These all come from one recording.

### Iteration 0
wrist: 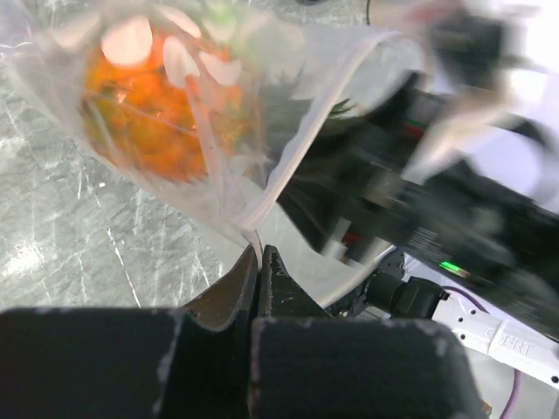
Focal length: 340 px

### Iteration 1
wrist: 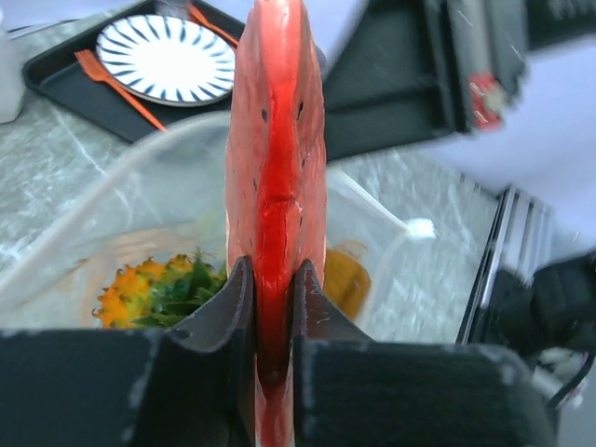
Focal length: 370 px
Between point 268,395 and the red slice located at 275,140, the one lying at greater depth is point 268,395.
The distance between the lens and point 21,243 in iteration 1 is 14.0 inches.
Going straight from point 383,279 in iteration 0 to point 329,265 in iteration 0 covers 4.3 inches.
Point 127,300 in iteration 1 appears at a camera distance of 10.6 inches.
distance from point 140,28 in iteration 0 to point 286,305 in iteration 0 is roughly 11.4 inches
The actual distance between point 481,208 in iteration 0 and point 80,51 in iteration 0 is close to 12.2 inches.
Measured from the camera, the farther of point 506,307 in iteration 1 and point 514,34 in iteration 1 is point 506,307 in iteration 1.
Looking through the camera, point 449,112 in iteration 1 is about 5.7 inches away.
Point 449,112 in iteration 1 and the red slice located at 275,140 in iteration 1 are 3.4 inches apart.
